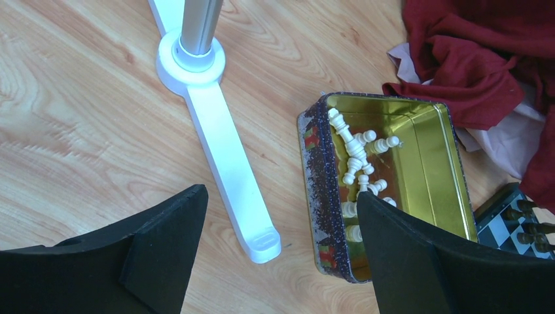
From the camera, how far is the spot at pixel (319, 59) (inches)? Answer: The camera is separated from the spot at pixel (319, 59) by 13.2 in.
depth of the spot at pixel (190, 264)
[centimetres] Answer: The camera sees the spot at pixel (190, 264) at a depth of 12.6 cm.
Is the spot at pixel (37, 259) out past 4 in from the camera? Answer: No.
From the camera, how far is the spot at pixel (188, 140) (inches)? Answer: The camera sees the spot at pixel (188, 140) at a depth of 10.0 in.
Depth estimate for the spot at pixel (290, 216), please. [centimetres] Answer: The z-distance from the camera to the spot at pixel (290, 216) is 27.7 cm.
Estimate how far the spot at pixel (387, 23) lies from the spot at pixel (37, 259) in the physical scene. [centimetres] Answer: Straight-line distance, the spot at pixel (37, 259) to the spot at pixel (387, 23): 45.1 cm.
